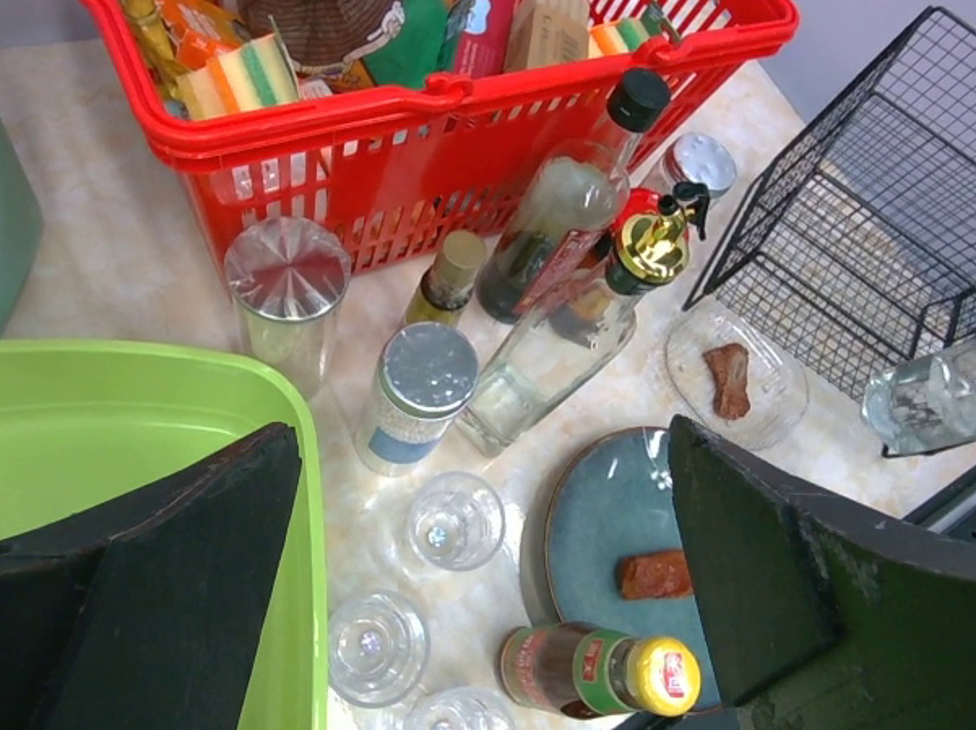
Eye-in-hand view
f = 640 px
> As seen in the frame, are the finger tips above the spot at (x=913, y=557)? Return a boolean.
True.
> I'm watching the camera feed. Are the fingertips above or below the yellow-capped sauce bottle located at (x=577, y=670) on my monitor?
The fingertips appear above the yellow-capped sauce bottle located at (x=577, y=670) in the camera image.
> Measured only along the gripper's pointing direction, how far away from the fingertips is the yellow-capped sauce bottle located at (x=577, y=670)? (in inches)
The yellow-capped sauce bottle located at (x=577, y=670): 0.3 in.
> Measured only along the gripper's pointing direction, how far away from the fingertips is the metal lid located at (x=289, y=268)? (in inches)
The metal lid located at (x=289, y=268): 7.3 in.
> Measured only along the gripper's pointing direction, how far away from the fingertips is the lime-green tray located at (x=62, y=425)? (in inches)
The lime-green tray located at (x=62, y=425): 6.0 in.
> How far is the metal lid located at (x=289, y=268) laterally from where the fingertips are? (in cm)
10.8 cm left, roughly.
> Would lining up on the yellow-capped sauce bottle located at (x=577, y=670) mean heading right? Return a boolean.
true
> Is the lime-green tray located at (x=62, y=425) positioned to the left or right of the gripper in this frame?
Left, I think.
